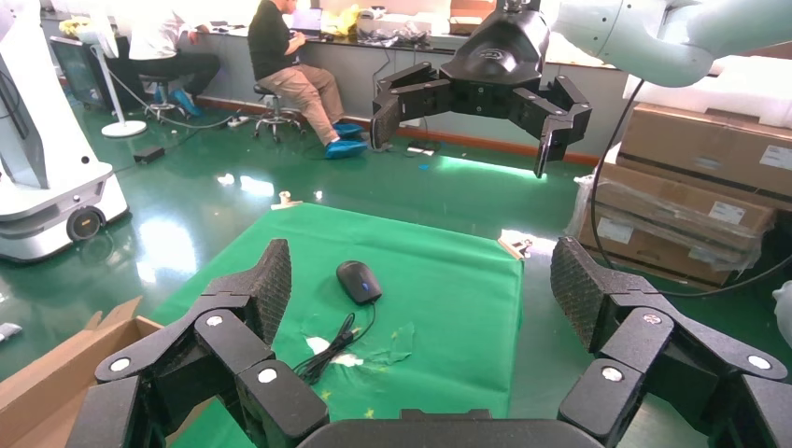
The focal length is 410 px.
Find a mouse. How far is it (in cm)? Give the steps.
Location: (359, 281)
Edge pixels: (345, 290), (374, 273)
Size in pixels = sqrt((374 - 345)^2 + (290 - 273)^2) = 34 px
Real size ≈ 6.0 cm
Depth = focal length * real size / size in pixels = 410 * 6.0 / 34 = 72.4 cm
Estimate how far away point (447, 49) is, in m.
2.96
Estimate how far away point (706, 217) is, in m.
1.72
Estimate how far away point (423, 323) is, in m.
0.67
